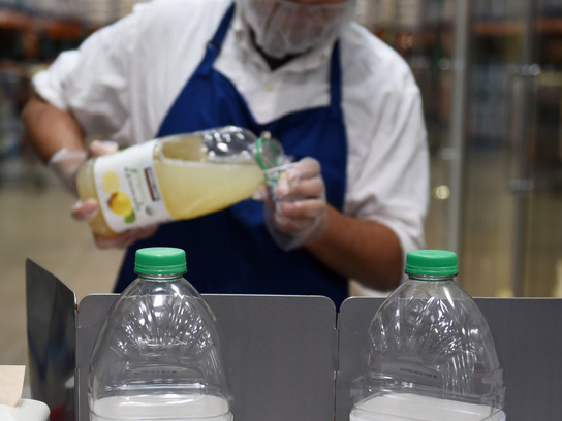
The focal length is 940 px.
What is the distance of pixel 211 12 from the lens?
1.88 metres

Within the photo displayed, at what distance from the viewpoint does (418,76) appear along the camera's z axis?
527cm

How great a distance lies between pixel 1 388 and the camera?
100cm

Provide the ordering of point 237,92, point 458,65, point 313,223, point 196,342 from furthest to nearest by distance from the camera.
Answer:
1. point 458,65
2. point 237,92
3. point 313,223
4. point 196,342

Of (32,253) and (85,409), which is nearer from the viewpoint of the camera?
(85,409)

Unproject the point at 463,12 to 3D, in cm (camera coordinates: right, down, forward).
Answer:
(88, -96, 467)

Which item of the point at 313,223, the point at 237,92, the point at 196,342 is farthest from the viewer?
the point at 237,92

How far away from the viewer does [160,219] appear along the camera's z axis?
147cm

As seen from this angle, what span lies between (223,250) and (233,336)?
0.72 m

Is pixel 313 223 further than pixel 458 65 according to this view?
No

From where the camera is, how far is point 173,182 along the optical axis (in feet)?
4.89

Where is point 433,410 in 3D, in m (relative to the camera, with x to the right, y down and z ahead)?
(0.16, 0.21, 0.99)

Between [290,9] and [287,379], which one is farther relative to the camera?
[290,9]

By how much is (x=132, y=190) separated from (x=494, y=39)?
3.40 meters

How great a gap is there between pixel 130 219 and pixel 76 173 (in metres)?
0.30

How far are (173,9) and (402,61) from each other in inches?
18.4

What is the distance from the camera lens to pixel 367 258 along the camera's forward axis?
1695mm

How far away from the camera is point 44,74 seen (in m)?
2.01

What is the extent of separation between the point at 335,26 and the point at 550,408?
0.88m

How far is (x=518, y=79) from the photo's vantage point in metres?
4.13

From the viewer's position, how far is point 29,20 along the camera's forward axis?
10.6 m

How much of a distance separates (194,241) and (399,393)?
0.83 meters

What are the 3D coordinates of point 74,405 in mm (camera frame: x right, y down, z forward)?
(-236, 224, 1062)
